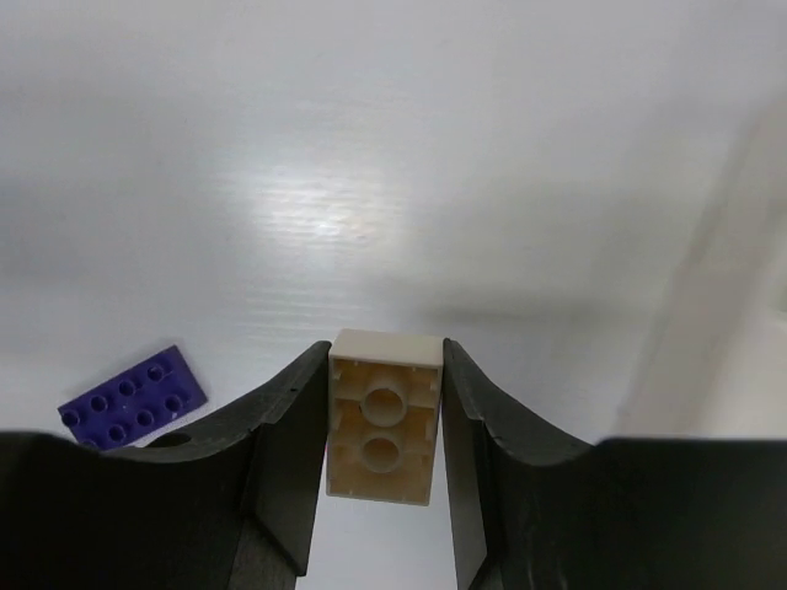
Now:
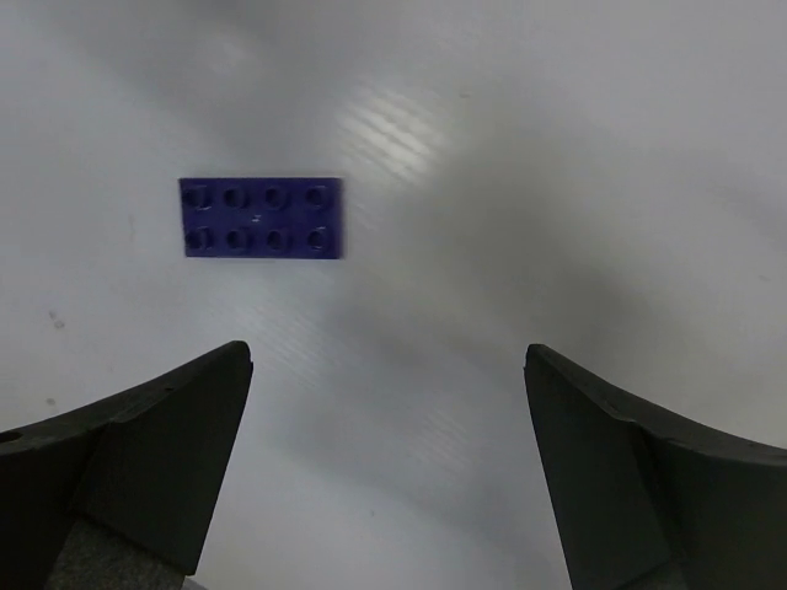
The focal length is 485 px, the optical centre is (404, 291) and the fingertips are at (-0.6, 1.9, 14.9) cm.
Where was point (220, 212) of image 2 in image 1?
[95, 418]
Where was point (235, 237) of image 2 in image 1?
[115, 431]
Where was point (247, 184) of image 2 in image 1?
[104, 387]
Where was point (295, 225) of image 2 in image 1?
[152, 399]
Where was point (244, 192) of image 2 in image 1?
[104, 395]
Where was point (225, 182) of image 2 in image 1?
[88, 394]
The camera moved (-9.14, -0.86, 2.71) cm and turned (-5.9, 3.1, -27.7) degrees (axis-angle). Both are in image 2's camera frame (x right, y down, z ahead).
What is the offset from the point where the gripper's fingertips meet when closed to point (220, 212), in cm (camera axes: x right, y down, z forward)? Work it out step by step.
In image 1: (95, 418)
Lens distortion: small
Corrected for the turn = (95, 418) rotated by (5.9, -3.1, 27.7) degrees = (47, 203)
Disparity in x = 47 - 220 = -173 px
Pixels from centre = 47 - 404 = -357 px
Depth = (focal length · move right - pixels from centre · move ahead) / disparity = (485 · (-9.14) - (-357) · 2.71) / (-173) = (-4432.9 - (-967.47)) / (-173) = -3465.43 / (-173) = 20.0 cm
Right of the camera = (x - centre x) · depth / focal length = (220 - 404) · 20.0 / 485 = -7.6 cm
Down from the camera = (y - centre y) · depth / focal length = (212 - 291) · 20.0 / 485 = -3.3 cm
Offset = (right, down, depth) - fingertips = (-7.6, -3.3, 20.0) - (-0.6, 1.9, 14.9) = (-7.0, -5.2, 5.1) cm
If I closed now, would that point be between the fingertips? no
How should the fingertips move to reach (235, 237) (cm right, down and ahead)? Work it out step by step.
In image 1: (115, 431)
Lens distortion: small
Corrected for the turn = (115, 431) rotated by (5.9, -3.1, 27.7) degrees = (60, 225)
Disparity in x = 60 - 235 = -175 px
Pixels from centre = 60 - 404 = -344 px
Depth = (focal length · move right - pixels from centre · move ahead) / disparity = (485 · (-9.14) - (-344) · 2.71) / (-175) = (-4432.9 - (-932.24)) / (-175) = -3500.66 / (-175) = 20.0 cm
Right of the camera = (x - centre x) · depth / focal length = (235 - 404) · 20.0 / 485 = -7.0 cm
Down from the camera = (y - centre y) · depth / focal length = (237 - 291) · 20.0 / 485 = -2.2 cm
Offset = (right, down, depth) - fingertips = (-7.0, -2.2, 20.0) - (-0.6, 1.9, 14.9) = (-6.4, -4.1, 5.1) cm
If I closed now, would that point be between the fingertips? no
